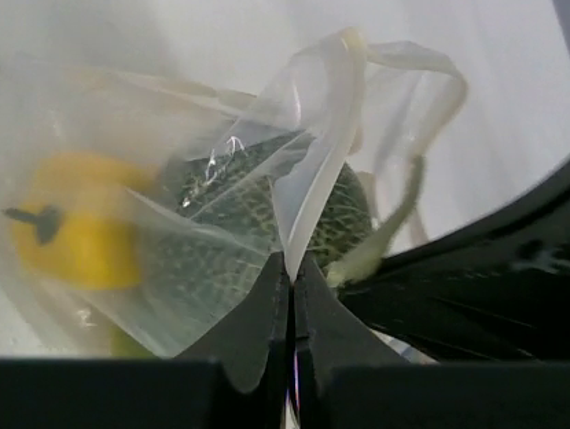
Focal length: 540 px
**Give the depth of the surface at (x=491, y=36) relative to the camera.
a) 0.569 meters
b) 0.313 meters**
a

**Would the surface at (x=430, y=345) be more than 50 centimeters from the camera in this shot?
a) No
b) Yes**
a

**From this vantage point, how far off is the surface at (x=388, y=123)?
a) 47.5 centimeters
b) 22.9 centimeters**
a

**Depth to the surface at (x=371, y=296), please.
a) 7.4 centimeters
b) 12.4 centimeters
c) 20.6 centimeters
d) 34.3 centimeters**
c

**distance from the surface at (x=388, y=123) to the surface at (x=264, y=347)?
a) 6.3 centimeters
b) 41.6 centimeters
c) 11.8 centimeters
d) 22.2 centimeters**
b

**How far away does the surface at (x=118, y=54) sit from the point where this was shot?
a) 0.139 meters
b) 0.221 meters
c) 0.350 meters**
c

